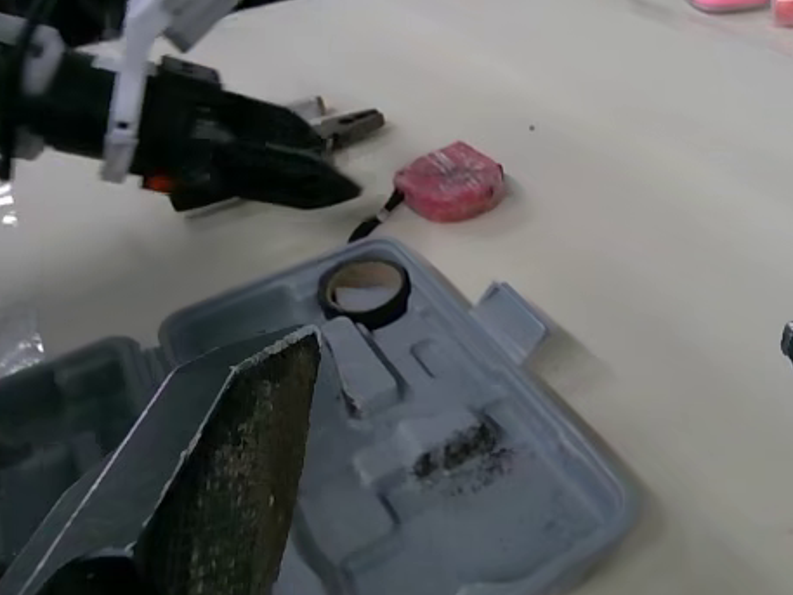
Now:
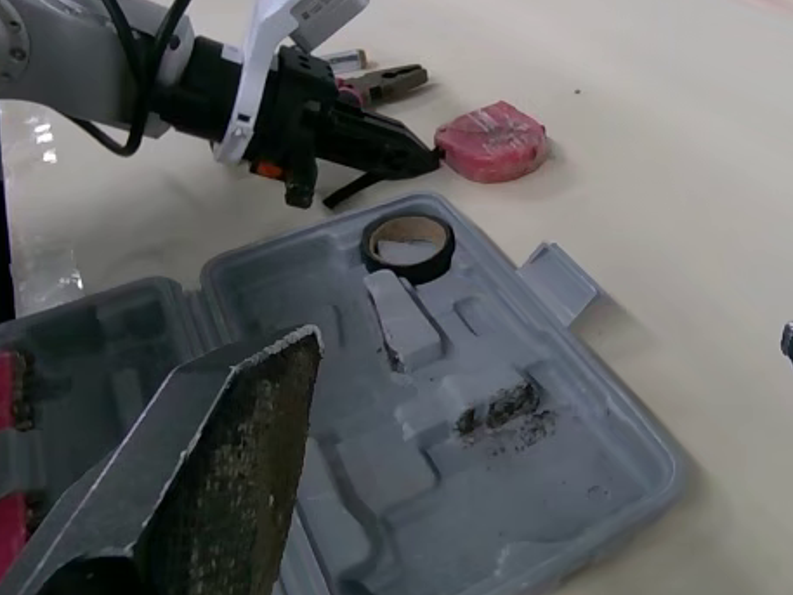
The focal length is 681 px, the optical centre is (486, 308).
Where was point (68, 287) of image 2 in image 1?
[28, 351]
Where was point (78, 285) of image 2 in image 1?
[39, 348]
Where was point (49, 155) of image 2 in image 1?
[9, 218]
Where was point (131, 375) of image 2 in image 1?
[89, 438]
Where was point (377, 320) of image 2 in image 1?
[334, 367]
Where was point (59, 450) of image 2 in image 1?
[16, 518]
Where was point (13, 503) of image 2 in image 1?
out of view
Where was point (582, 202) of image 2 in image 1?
[536, 237]
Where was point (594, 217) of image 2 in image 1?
[548, 252]
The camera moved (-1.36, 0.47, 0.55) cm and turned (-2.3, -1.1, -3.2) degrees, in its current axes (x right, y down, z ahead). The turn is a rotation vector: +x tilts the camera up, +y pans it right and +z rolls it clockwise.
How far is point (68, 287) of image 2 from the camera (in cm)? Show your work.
In image 1: (28, 351)
Lens distortion: small
Corrected for the turn = (28, 351) rotated by (2.3, 1.1, 3.2) degrees = (46, 298)
Shift in x = 46 − 68 = -22 px
Pixels from centre = 46 − 486 = -440 px
Depth = (focal length × move right − pixels from centre × move ahead) ÷ shift = (681 × (-1.36) − (-440) × 0.55) ÷ (-22) = (-926.16 − (-242)) ÷ (-22) = -684.16 ÷ (-22) = 31.1 cm
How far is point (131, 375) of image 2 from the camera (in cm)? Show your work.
In image 1: (89, 438)
Lens distortion: small
Corrected for the turn = (89, 438) rotated by (2.3, 1.1, 3.2) degrees = (103, 387)
Shift in x = 103 − 131 = -28 px
Pixels from centre = 103 − 486 = -383 px
Depth = (focal length × move right − pixels from centre × move ahead) ÷ shift = (681 × (-1.36) − (-383) × 0.55) ÷ (-28) = (-926.16 − (-210.65)) ÷ (-28) = -715.51 ÷ (-28) = 25.6 cm
